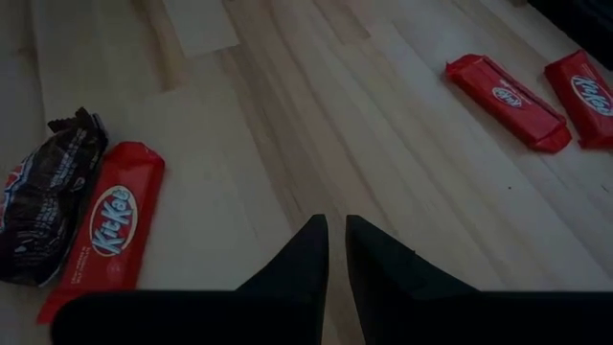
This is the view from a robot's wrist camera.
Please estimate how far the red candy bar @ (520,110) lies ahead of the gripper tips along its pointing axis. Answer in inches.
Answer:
4.3 in
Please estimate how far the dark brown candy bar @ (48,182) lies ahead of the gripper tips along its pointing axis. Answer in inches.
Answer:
1.7 in
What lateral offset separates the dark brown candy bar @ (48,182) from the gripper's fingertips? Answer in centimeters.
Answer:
left by 13.8 cm
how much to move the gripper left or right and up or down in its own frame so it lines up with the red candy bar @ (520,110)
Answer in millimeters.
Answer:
right by 127 mm, then up by 24 mm
